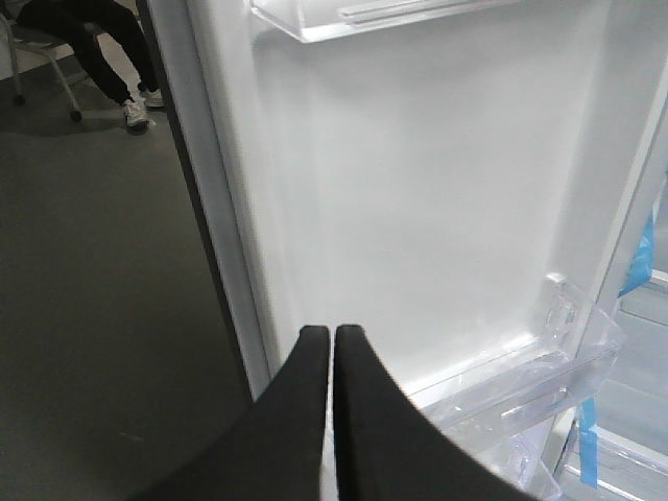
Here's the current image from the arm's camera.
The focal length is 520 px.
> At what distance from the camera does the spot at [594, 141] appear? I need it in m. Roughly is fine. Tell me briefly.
About 0.45 m from the camera.
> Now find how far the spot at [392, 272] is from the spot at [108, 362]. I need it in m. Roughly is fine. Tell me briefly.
Around 1.23 m, point to point.
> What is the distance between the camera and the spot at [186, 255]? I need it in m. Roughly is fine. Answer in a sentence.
Its depth is about 1.80 m.
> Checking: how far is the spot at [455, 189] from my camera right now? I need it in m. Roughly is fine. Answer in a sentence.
The depth is 0.46 m.
